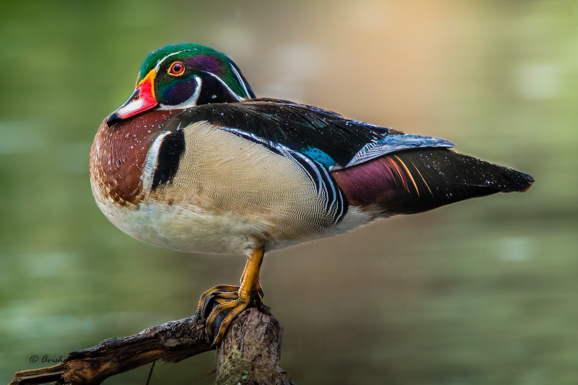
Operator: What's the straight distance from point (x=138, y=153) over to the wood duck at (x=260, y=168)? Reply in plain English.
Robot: The Euclidean distance from point (x=138, y=153) to the wood duck at (x=260, y=168) measures 9.5cm.
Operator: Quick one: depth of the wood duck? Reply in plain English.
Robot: The depth at the wood duck is 66.2cm.
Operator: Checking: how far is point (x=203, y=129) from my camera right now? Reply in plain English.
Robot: The depth of point (x=203, y=129) is 66.4cm.
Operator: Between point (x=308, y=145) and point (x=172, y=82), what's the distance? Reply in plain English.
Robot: The distance from point (x=308, y=145) to point (x=172, y=82) is 12.4cm.
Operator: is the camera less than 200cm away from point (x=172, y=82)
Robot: Yes
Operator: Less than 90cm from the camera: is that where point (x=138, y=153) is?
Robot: Yes
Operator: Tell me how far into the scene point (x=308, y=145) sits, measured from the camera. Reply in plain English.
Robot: Looking through the camera, point (x=308, y=145) is about 66.7cm away.
